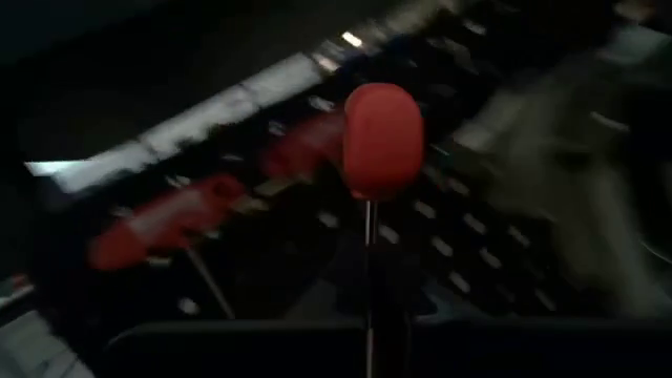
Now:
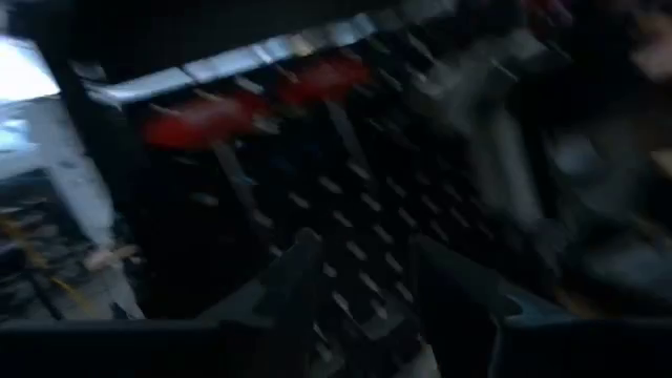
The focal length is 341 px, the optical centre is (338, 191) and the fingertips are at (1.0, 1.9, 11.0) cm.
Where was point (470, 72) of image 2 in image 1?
[538, 115]
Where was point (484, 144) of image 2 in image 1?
[577, 211]
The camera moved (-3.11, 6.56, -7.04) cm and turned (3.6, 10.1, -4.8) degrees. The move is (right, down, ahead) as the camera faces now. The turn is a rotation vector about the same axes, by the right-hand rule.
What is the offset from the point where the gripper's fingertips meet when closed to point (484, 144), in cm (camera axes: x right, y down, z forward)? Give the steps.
Same point in image 1: (577, 211)
Lens distortion: small
Without the rotation = (577, 211) rotated by (-3.6, -10.1, 4.8) degrees = (495, 245)
Disparity in y = 245 - 144 = 101 px
Pixels from centre = 245 - 191 = 54 px
Depth = (focal length · move down - pixels from centre · move ahead) / disparity = (341 · 6.56 - 54 · (-7.04)) / 101 = (2236.96 - (-380.16)) / 101 = 2617.12 / 101 = 25.9 cm
Right of the camera = (x - centre x) · depth / focal length = (484 - 338) · 25.9 / 341 = 11.1 cm
Down from the camera = (y - centre y) · depth / focal length = (144 - 191) · 25.9 / 341 = -3.6 cm
Offset = (right, down, depth) - fingertips = (11.1, -3.6, 25.9) - (1.0, 1.9, 11.0) = (10.1, -5.5, 14.9) cm
Would closing now pinch that exact spot? no
